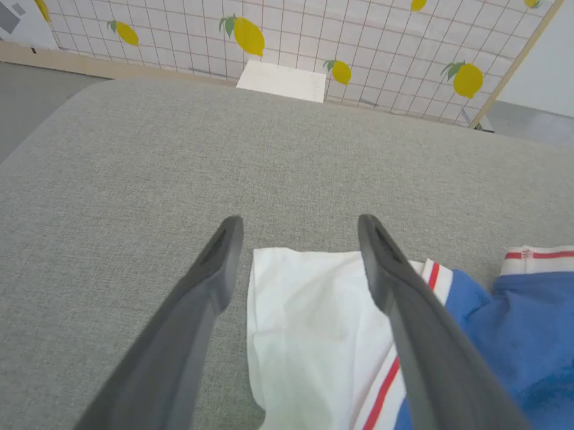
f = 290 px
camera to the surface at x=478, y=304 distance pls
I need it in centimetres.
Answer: 18.8 centimetres
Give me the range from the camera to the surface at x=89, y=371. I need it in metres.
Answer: 0.157 metres
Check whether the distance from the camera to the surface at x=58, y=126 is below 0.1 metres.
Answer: No
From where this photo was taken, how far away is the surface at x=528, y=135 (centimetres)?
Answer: 96.0 centimetres
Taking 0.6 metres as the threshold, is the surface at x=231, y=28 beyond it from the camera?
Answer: Yes
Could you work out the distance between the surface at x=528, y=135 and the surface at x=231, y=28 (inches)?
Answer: 40.1 inches
